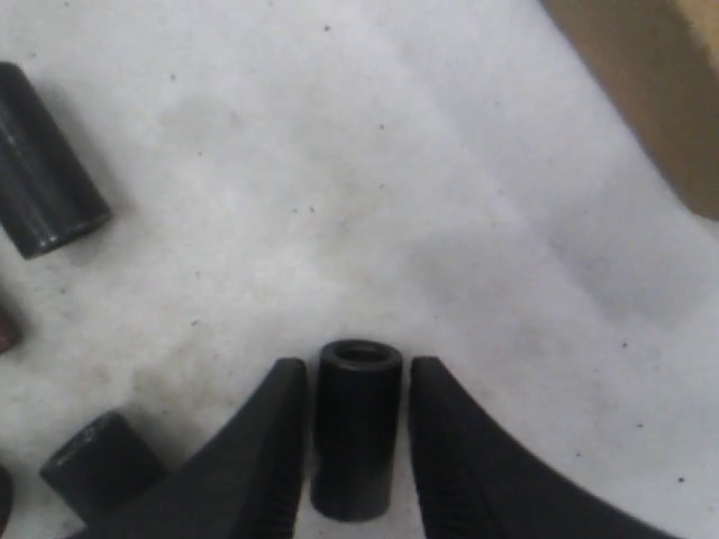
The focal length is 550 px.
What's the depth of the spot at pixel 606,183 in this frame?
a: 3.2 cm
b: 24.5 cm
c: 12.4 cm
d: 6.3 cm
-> c
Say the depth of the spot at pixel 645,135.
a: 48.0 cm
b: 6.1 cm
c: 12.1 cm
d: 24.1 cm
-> c
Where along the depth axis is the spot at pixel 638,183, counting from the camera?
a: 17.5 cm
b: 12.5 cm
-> b
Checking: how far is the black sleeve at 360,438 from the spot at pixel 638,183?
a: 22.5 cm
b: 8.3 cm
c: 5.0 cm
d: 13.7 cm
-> b
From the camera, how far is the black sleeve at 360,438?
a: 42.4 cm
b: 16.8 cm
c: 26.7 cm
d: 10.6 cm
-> d
